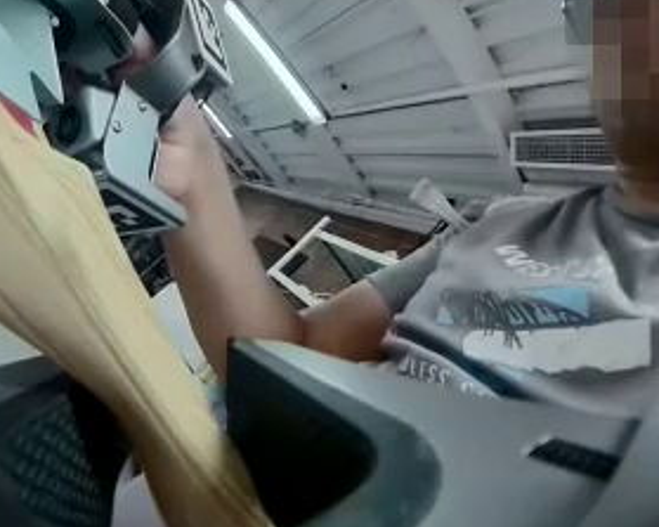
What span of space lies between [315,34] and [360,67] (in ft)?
1.516

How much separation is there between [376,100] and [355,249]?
50.89 inches

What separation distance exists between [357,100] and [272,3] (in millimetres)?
1124

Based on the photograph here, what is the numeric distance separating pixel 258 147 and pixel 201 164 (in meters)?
4.599

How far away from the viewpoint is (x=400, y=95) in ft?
8.688

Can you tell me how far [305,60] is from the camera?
2.991m

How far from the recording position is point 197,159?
0.676 ft

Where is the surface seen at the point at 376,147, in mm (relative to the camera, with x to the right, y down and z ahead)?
(492, -1080, 3481)

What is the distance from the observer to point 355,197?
14.063ft

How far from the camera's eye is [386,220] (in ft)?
11.957

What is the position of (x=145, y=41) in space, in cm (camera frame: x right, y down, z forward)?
(-8.5, -11.1, 13.8)

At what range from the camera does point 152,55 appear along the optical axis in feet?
0.458

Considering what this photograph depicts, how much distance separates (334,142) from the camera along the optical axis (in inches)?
154.97

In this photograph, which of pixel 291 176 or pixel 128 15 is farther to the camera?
pixel 291 176

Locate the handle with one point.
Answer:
(76,277)

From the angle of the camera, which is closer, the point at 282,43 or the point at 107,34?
the point at 107,34

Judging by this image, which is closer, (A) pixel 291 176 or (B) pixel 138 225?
(B) pixel 138 225

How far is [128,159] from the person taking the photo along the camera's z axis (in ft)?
0.443
